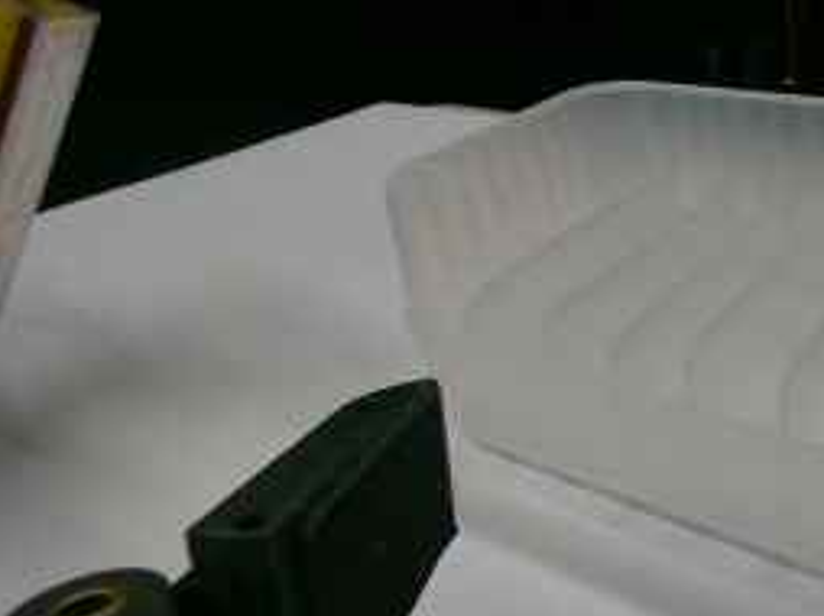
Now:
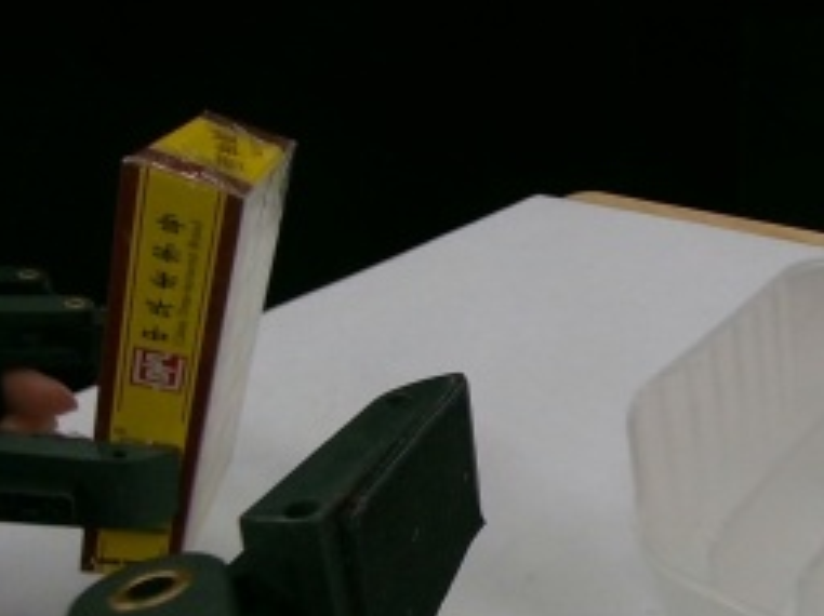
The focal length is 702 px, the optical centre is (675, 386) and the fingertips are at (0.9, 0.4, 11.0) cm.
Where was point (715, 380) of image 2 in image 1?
[490, 177]
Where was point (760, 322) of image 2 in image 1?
[541, 135]
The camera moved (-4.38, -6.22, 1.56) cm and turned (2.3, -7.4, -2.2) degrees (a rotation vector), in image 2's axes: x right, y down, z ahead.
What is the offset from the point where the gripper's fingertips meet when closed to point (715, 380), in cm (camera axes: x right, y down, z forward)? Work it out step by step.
Same point in image 1: (490, 177)
Lens distortion: small
Without the rotation = (490, 177) rotated by (-2.3, 7.4, 2.2) degrees = (593, 207)
Shift in y = 207 - 380 = -173 px
Pixels from centre = 207 - 386 = -179 px
Depth = (focal length · move down - pixels from centre · move ahead) / shift = (702 · (-6.22) - (-179) · 1.56) / (-173) = (-4366.44 - (-279.24)) / (-173) = -4087.2 / (-173) = 23.6 cm
Right of the camera = (x - centre x) · depth / focal length = (715 - 675) · 23.6 / 702 = 1.3 cm
Down from the camera = (y - centre y) · depth / focal length = (380 - 386) · 23.6 / 702 = -0.2 cm
From the fingertips = (right, down, depth) - fingertips = (1.3, -0.2, 23.6) - (0.9, 0.4, 11.0) = (0.4, -0.6, 12.6) cm
Between the fingers? no
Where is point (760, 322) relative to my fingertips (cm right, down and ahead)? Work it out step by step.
Same point in image 1: (541, 135)
Lens distortion: small
Without the rotation = (541, 135) rotated by (-2.3, 7.4, 2.2) degrees = (643, 167)
Shift in y = 167 - 322 = -155 px
Pixels from centre = 167 - 386 = -219 px
Depth = (focal length · move down - pixels from centre · move ahead) / shift = (702 · (-6.22) - (-219) · 1.56) / (-155) = (-4366.44 - (-341.64)) / (-155) = -4024.8 / (-155) = 26.0 cm
Right of the camera = (x - centre x) · depth / focal length = (760 - 675) · 26.0 / 702 = 3.1 cm
Down from the camera = (y - centre y) · depth / focal length = (322 - 386) · 26.0 / 702 = -2.4 cm
From the fingertips = (right, down, depth) - fingertips = (3.1, -2.4, 26.0) - (0.9, 0.4, 11.0) = (2.2, -2.8, 15.0) cm
Between the fingers? no
